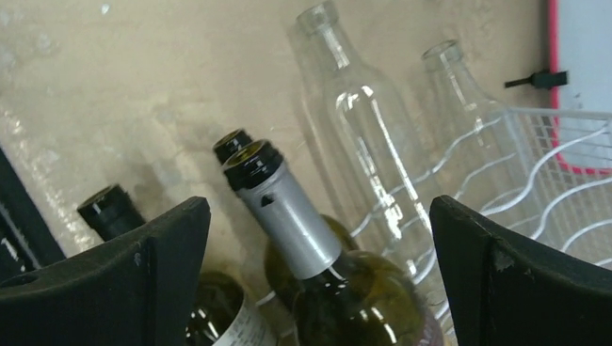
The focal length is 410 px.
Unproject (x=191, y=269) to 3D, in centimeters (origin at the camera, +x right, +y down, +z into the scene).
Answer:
(-3.6, 3.0, 13.2)

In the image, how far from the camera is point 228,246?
0.344m

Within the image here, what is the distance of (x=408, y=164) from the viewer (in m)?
0.383

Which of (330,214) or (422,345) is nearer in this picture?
(422,345)

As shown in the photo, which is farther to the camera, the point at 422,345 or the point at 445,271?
the point at 422,345

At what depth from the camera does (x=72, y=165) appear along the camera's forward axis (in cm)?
29.6

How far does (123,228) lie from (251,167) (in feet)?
0.407

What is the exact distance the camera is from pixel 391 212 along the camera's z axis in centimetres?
38.4

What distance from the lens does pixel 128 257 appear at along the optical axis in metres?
0.091

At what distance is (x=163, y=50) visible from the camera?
298mm

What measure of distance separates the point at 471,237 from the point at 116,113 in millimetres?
268

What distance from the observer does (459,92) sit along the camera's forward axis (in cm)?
36.4

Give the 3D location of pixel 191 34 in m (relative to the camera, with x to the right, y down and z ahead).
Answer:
(-0.084, -0.102, 0.302)

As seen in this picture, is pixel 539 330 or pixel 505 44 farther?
pixel 505 44

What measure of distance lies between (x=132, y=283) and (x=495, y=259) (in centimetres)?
8.2

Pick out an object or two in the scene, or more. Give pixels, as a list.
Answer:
- rack (595,182)

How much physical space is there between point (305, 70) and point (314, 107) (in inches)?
1.23

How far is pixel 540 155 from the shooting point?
41.8 cm
